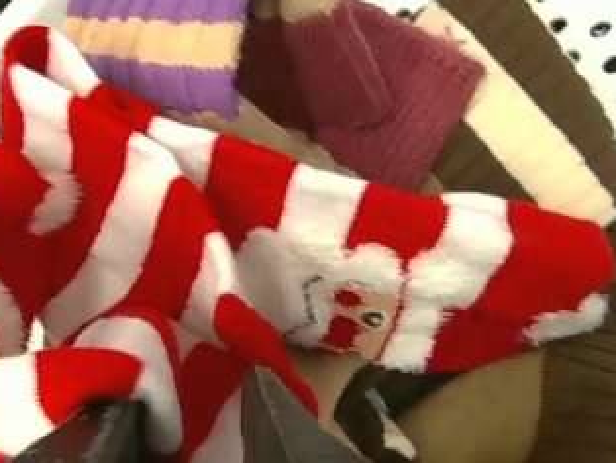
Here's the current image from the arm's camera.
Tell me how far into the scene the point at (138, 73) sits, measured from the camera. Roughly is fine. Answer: About 0.17 m
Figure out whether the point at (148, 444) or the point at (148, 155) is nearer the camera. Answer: The point at (148, 444)
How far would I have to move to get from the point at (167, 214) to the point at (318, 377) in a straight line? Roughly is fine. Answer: About 0.06 m
